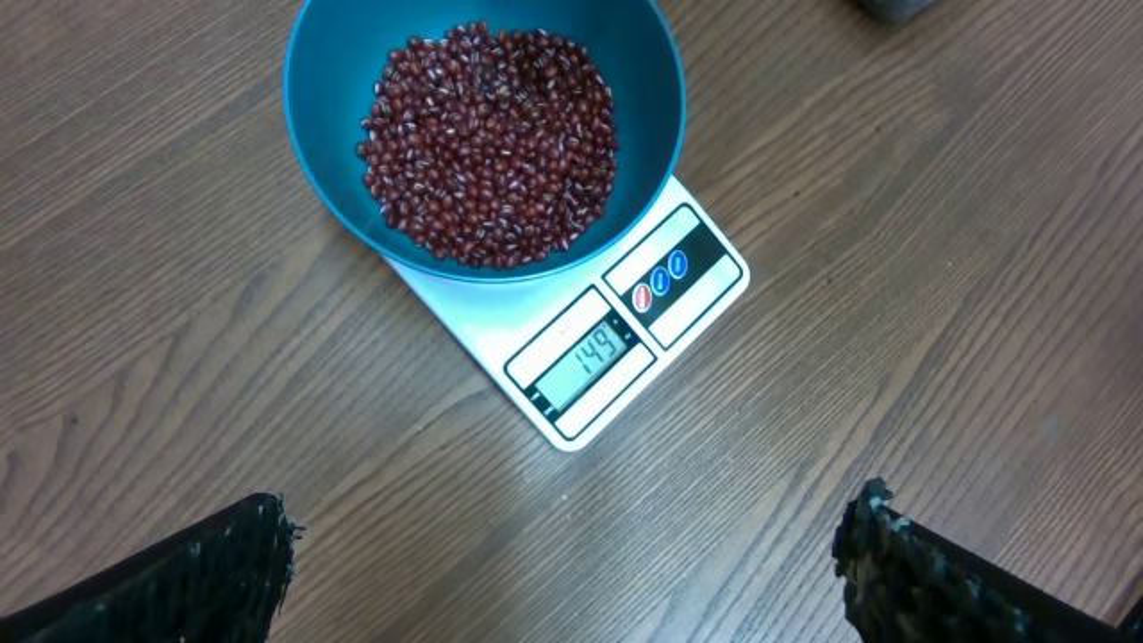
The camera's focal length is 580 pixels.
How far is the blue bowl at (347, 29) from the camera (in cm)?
23.6
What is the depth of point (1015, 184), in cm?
38.8
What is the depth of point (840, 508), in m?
0.339
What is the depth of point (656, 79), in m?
0.270
